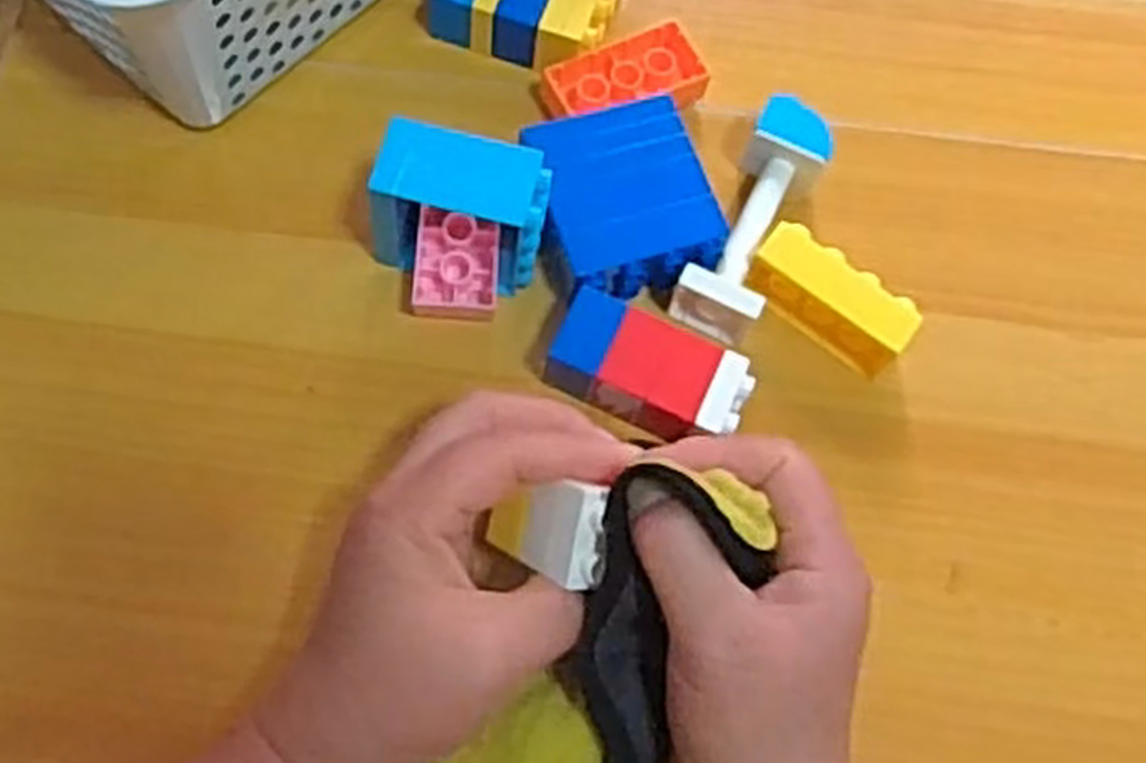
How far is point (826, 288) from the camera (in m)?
0.451
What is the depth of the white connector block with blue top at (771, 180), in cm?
48.7
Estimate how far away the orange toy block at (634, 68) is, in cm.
51.3
